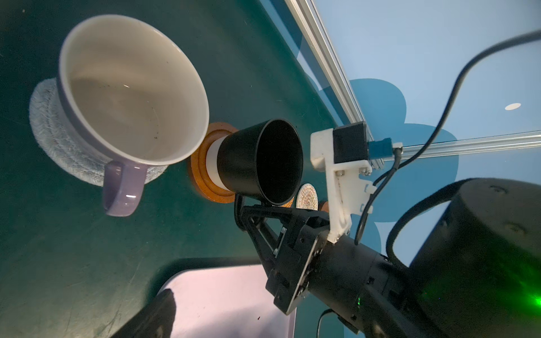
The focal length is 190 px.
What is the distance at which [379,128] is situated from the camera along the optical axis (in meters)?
0.64

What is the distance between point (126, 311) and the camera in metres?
0.19

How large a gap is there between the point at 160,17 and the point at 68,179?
186mm

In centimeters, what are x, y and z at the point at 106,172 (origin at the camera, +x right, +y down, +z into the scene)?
(-11.9, -1.0, 14.0)

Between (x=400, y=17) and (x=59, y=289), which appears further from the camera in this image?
(x=400, y=17)

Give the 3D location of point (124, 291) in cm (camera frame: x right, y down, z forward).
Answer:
(-14.2, 9.7, 18.8)

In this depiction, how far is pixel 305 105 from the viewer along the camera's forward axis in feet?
1.53

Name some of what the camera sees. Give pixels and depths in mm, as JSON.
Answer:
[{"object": "pale grey woven coaster", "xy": [55, 140], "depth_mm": 150}, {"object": "brown wooden coaster", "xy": [201, 178], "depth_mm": 242}, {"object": "lilac cup", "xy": [132, 96], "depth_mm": 187}]

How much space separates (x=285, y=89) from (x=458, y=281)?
39.1 centimetres

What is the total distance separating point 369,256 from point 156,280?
217mm

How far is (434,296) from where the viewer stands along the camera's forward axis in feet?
0.32

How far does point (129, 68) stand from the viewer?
0.522 feet

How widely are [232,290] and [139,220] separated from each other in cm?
16.9

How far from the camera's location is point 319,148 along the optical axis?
162 millimetres

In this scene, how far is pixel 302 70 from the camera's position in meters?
0.46

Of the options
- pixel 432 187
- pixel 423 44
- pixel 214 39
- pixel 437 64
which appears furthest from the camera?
pixel 432 187

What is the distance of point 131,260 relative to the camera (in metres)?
0.19

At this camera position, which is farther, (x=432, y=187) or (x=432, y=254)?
(x=432, y=187)
